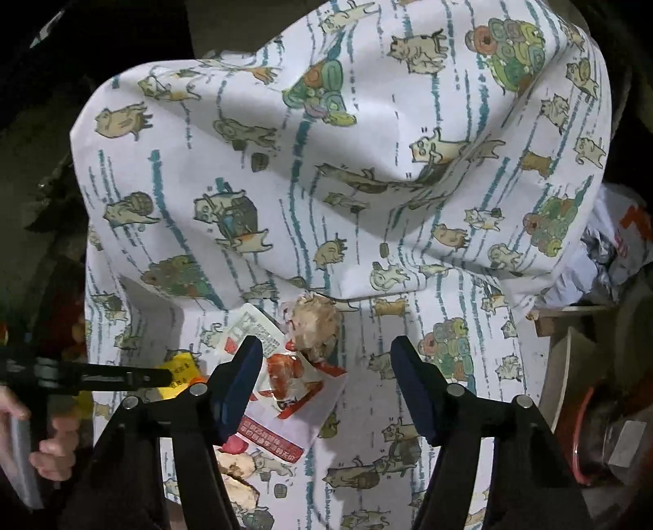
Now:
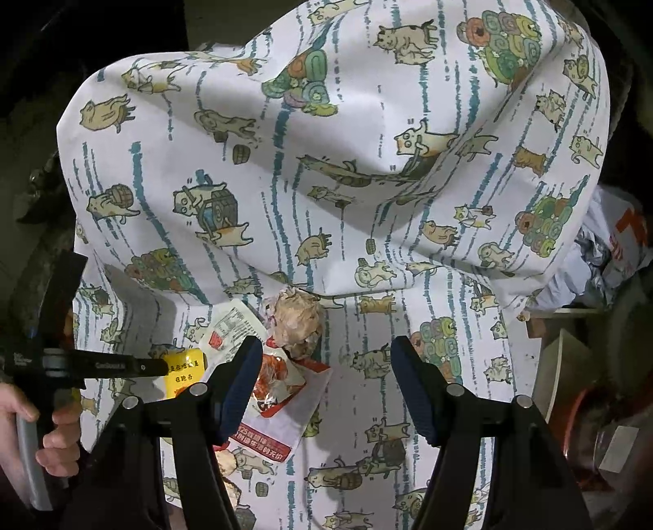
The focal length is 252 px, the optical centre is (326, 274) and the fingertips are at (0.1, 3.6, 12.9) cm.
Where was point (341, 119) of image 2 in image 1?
[359, 128]
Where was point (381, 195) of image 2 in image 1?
[395, 200]
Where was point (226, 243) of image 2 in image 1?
[246, 249]
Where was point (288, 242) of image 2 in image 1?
[306, 247]
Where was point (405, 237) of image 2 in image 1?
[417, 240]
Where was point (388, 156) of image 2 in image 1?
[404, 164]
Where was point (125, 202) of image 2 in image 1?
[144, 209]
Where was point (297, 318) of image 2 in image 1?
[315, 322]
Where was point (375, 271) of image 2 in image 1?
[389, 274]
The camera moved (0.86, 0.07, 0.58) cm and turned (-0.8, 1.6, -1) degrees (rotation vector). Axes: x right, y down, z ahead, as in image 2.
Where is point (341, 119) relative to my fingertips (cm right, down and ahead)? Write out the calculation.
In image 1: (359, 128)
Lens distortion: too large to triangulate
Estimated depth ≈ 11.7 cm
Right of the camera ≈ 0.8 cm
Down from the camera ≈ -8.4 cm
Offset = (right, down, depth) − fingertips = (0.8, -8.4, 11.7) − (0.1, 3.6, 12.9) = (0.7, -12.0, -1.2) cm
Would closing now pinch that exact spot? no
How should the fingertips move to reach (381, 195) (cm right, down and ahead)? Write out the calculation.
In image 1: (395, 200)
Lens distortion: small
Corrected for the turn = (395, 200) rotated by (0.8, -1.6, 1) degrees = (389, 198)
Disparity in x = 389 − 381 = 8 px, too small to triangulate
Estimated depth ≈ 19.2 cm
Right of the camera ≈ 4.4 cm
Down from the camera ≈ -6.4 cm
Offset = (right, down, depth) − fingertips = (4.4, -6.4, 19.2) − (0.1, 3.6, 12.9) = (4.3, -10.0, 6.3) cm
Would closing now pinch that exact spot? no
